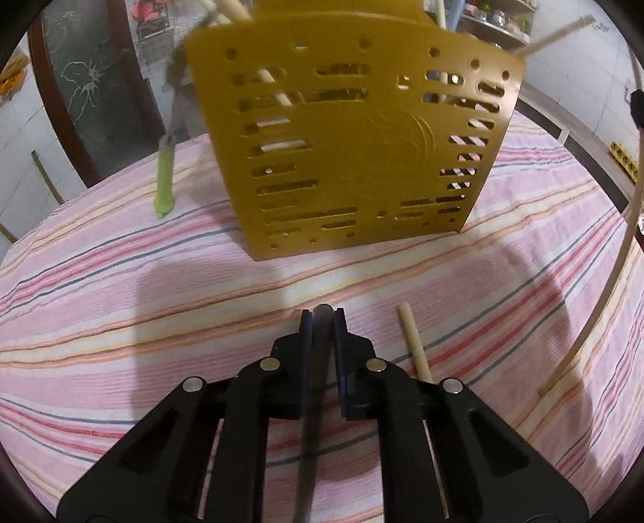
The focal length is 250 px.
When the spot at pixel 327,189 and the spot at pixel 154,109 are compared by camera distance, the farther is the spot at pixel 154,109.
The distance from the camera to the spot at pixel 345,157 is 0.103 meters.
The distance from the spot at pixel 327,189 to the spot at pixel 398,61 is 0.069 meters.
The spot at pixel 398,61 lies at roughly 0.068 meters from the camera.
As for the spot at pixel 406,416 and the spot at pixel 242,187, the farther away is the spot at pixel 242,187.
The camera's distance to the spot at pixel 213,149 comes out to 0.089 meters.
